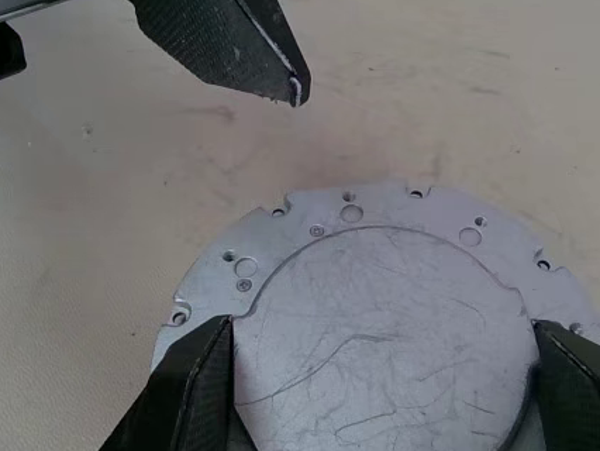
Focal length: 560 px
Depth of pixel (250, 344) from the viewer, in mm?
99 millimeters
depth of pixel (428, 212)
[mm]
117 millimeters
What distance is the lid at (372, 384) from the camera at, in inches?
3.6 inches
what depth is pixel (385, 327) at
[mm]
99 millimeters
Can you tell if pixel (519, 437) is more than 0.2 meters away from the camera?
no
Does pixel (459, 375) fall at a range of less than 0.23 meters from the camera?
yes
